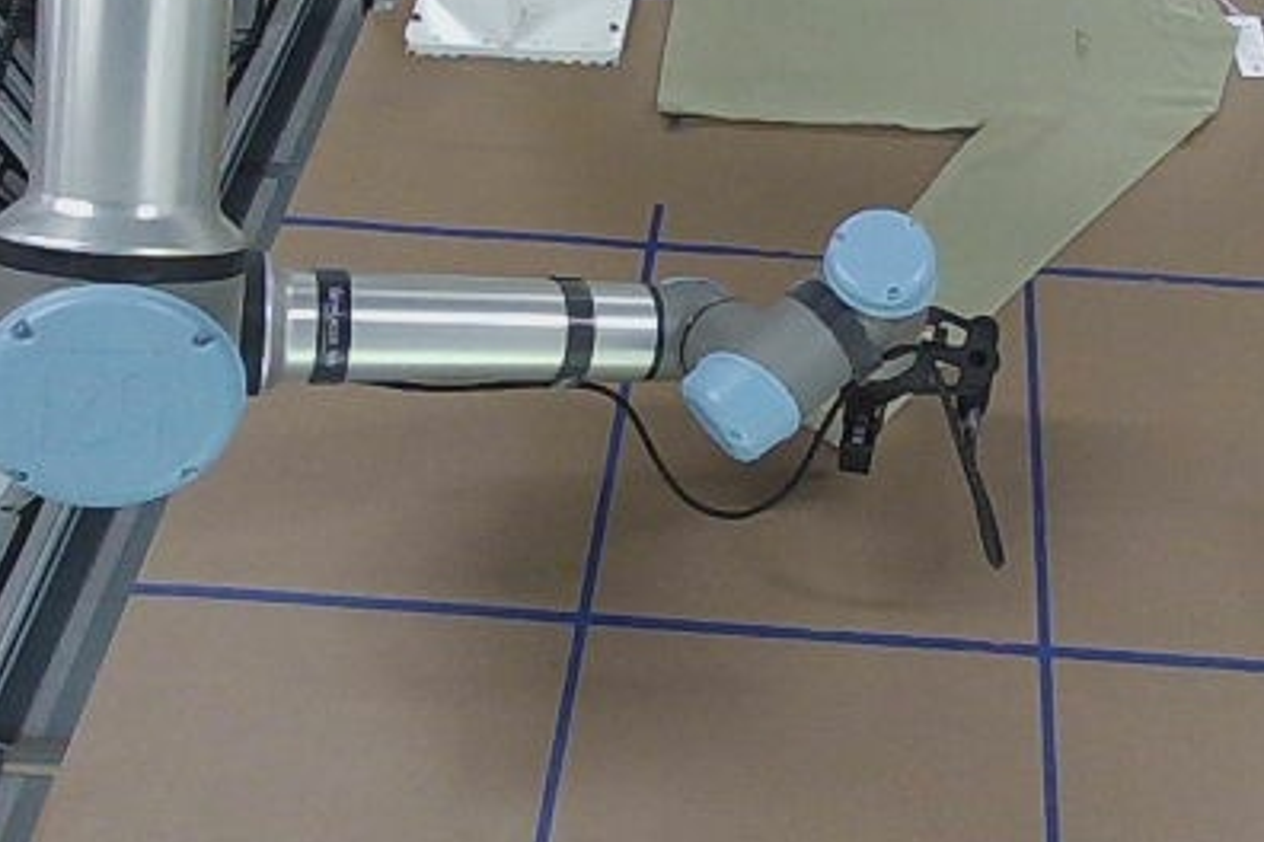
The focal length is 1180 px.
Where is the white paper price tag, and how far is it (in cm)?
(1252, 52), 142.2 cm
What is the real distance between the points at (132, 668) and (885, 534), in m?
0.65
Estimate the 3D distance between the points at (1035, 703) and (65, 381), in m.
0.75
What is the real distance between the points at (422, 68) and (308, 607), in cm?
65.8
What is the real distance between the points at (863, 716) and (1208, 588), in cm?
32.6
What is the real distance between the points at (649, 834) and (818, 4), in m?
0.96
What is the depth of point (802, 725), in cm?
97.1
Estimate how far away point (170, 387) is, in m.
0.57
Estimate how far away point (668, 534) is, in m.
1.07
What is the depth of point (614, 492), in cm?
108.8
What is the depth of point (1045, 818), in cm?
93.3
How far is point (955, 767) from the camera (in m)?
0.95
